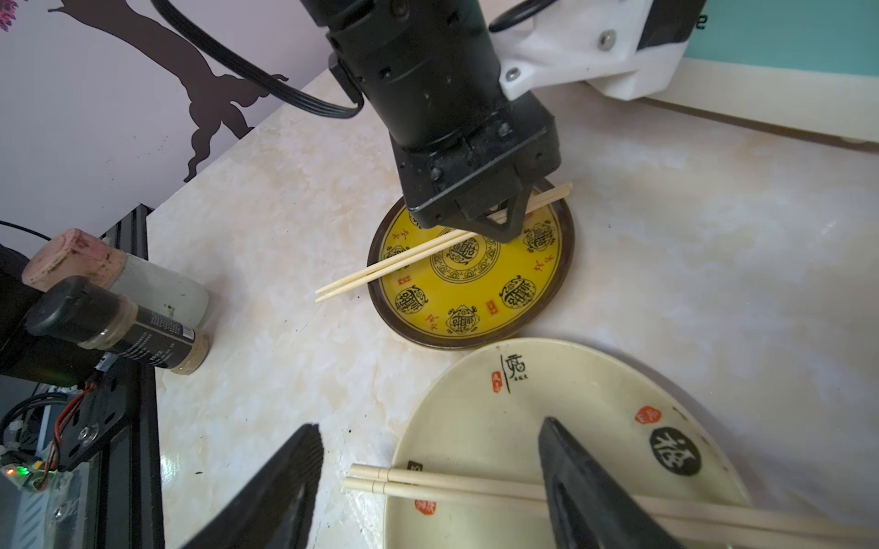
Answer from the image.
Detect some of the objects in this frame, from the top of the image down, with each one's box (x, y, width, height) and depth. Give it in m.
yellow plate: [369, 199, 206, 151], 0.213 m
pink lid jar: [22, 228, 187, 99], 0.284 m
cream plate: [385, 338, 364, 211], 0.171 m

